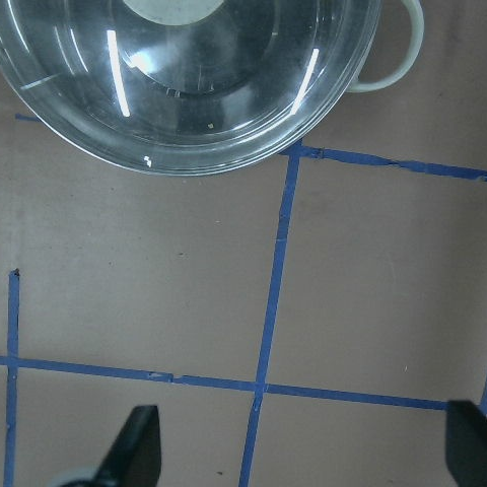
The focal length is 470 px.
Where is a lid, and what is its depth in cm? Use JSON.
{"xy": [178, 71], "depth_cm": 38.3}
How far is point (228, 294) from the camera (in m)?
0.454
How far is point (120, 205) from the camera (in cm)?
43.2
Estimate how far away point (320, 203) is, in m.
0.438
